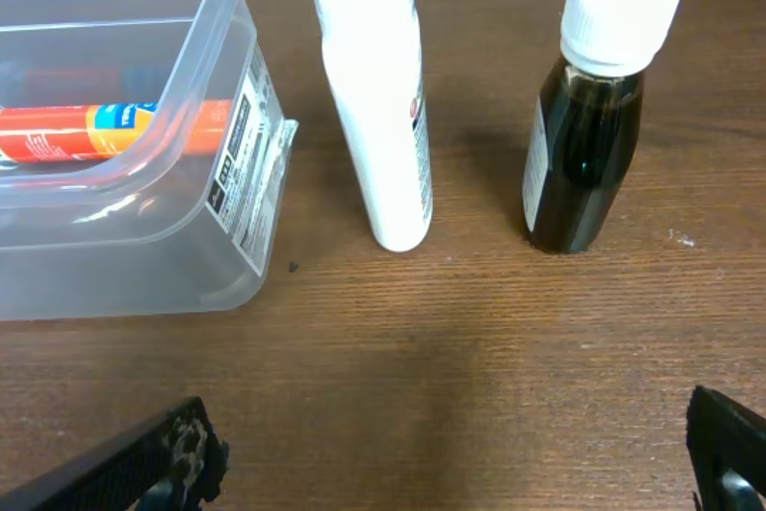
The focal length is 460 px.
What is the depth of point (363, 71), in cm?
13.3
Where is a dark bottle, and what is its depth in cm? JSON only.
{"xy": [583, 162], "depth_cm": 16.0}
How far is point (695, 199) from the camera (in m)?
0.222
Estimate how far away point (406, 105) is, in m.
0.146
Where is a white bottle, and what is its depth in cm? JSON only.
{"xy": [385, 128], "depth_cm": 14.9}
